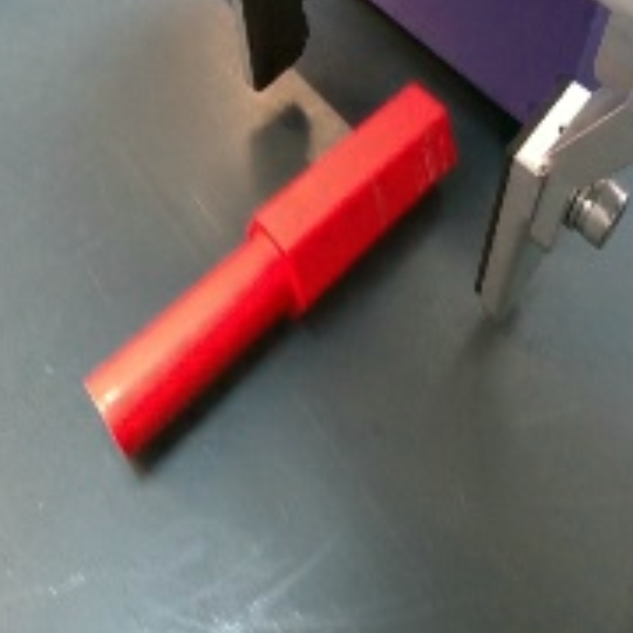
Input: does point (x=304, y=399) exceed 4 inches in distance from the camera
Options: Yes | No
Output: Yes
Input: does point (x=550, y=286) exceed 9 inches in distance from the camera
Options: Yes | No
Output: No
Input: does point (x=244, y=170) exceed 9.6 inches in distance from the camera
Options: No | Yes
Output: No
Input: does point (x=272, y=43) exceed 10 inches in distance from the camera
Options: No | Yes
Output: No
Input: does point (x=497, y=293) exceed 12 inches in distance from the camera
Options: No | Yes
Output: No
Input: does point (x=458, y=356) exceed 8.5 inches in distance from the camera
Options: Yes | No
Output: No
